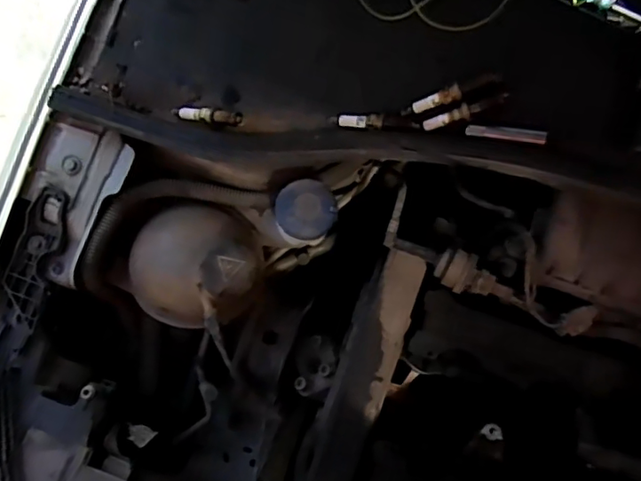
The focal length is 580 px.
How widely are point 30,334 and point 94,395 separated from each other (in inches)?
3.45

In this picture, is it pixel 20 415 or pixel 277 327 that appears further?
pixel 277 327

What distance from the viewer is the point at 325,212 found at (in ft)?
1.737

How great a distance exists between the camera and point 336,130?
512mm

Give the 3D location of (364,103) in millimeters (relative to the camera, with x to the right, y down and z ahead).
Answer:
(38, -119, 500)

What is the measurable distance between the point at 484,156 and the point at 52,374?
1.558ft

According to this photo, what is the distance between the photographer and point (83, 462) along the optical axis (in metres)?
0.563

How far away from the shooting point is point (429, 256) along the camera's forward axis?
53.9 centimetres

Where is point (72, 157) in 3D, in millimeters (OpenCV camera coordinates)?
(-250, -84, 580)

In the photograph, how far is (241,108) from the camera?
0.533m

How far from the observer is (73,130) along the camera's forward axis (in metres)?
0.584

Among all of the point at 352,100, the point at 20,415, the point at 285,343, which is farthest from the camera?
the point at 285,343

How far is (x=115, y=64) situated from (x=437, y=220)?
1.247ft

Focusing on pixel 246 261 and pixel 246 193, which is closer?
pixel 246 261

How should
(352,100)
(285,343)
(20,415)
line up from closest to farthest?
(352,100)
(20,415)
(285,343)

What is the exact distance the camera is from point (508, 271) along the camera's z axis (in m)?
0.585

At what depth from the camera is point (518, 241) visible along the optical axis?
0.529 meters

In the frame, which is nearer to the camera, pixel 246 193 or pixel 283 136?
pixel 283 136

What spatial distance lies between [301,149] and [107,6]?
265 mm

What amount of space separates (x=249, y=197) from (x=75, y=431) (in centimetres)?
28.9

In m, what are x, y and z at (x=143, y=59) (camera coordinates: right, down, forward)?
(-0.173, -0.176, 0.562)

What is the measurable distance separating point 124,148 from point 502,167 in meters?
0.358

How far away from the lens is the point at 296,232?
0.532 meters
